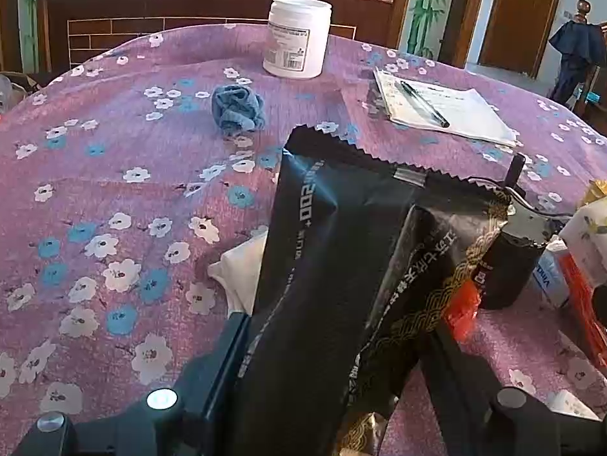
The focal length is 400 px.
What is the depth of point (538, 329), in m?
0.220
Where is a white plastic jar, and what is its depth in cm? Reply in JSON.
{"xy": [299, 22], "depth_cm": 47.8}
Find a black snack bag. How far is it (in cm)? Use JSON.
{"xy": [371, 246], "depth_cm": 9.7}
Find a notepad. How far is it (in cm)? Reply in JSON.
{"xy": [467, 112], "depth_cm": 52.4}
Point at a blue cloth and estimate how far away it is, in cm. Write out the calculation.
Location: (235, 103)
Endpoints: (235, 84), (239, 131)
Span in pixels = √((239 − 235)² + (131 − 84)²) = 47 px
Physical span ≈ 4.3 cm
Depth = focal length × physical span ÷ span in pixels = 400 × 4.3 ÷ 47 = 36.6 cm
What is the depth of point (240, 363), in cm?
9.2
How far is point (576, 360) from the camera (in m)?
0.200
